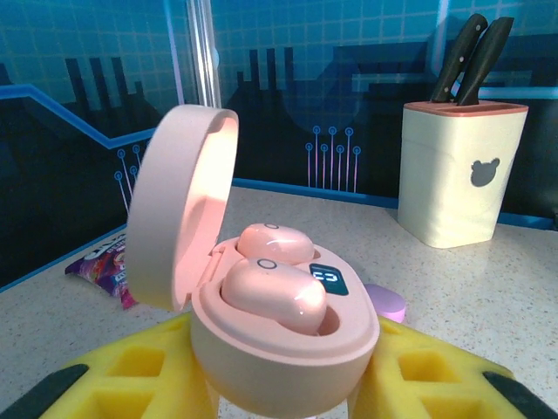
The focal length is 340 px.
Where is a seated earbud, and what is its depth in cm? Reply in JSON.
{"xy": [272, 290], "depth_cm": 6.4}
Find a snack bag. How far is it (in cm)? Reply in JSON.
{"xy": [101, 266], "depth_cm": 45.8}
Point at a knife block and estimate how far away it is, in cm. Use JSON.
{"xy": [458, 148], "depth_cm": 44.9}
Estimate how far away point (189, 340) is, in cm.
7.0
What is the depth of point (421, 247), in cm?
52.0
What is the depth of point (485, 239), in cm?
52.4
